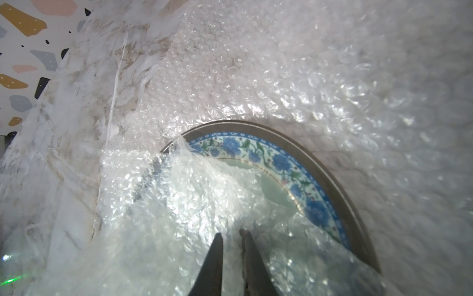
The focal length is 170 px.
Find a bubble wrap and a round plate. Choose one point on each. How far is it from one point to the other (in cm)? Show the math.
Bubble wrap: at (353, 75), depth ≈ 9.9 cm
Round plate: at (245, 144), depth ≈ 11.0 cm
Gap in the image plane ≈ 7.4 cm
Depth gap = 11.0 - 9.9 = 1.1 cm
Straight-line distance = √(gap in the image plane² + depth gap²) = √(7.4² + 1.1²) = 7.5 cm
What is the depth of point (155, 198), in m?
0.137
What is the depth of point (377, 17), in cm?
10.0
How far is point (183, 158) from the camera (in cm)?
12.9
